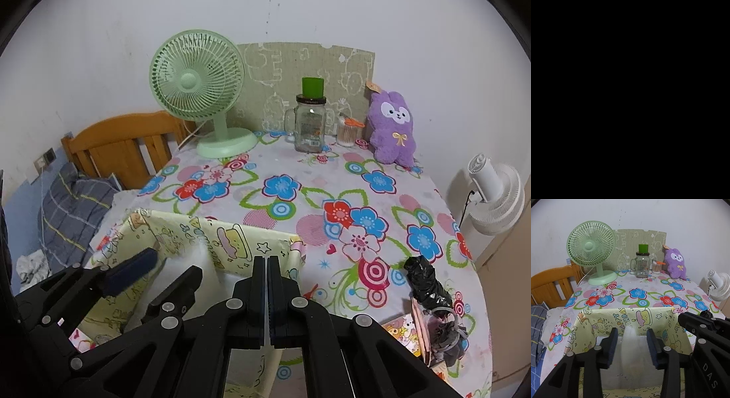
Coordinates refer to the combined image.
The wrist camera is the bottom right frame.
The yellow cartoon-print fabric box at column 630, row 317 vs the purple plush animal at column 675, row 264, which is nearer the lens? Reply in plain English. From the camera's viewpoint, the closer of the yellow cartoon-print fabric box at column 630, row 317 and the purple plush animal at column 675, row 264 is the yellow cartoon-print fabric box.
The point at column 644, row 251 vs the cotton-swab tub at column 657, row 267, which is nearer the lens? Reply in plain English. From the camera's viewpoint, the closer of the point at column 644, row 251 and the cotton-swab tub at column 657, row 267 is the point at column 644, row 251.
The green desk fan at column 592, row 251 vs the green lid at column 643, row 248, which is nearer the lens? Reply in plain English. From the camera's viewpoint, the closer of the green desk fan at column 592, row 251 and the green lid at column 643, row 248 is the green desk fan.
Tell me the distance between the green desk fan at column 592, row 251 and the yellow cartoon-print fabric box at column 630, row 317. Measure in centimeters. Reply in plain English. Between the green desk fan at column 592, row 251 and the yellow cartoon-print fabric box at column 630, row 317, the distance is 30.9 cm.
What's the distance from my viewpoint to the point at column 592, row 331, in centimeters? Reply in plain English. The z-distance from the camera to the point at column 592, row 331 is 19.4 cm.
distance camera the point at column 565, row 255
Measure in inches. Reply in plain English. The distance from the camera to the point at column 565, row 255 is 18.9 in.
